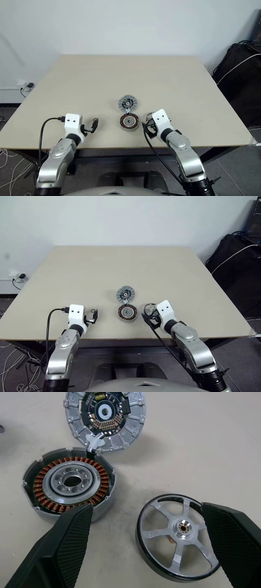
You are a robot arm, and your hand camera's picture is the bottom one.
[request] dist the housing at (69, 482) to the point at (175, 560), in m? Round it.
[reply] Going straight from the housing at (69, 482) to the point at (175, 560) covers 0.13 meters.
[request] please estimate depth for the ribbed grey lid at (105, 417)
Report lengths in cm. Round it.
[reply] The distance between the lens and the ribbed grey lid at (105, 417) is 19 centimeters.
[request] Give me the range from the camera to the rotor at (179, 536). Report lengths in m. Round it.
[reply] From the lens, the rotor at (179, 536) is about 0.15 meters away.
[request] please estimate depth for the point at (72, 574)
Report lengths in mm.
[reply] In camera coordinates, the point at (72, 574) has a depth of 70 millimeters.
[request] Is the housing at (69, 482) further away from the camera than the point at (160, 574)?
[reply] Yes
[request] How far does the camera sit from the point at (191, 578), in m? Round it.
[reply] The distance from the camera to the point at (191, 578) is 0.13 meters.
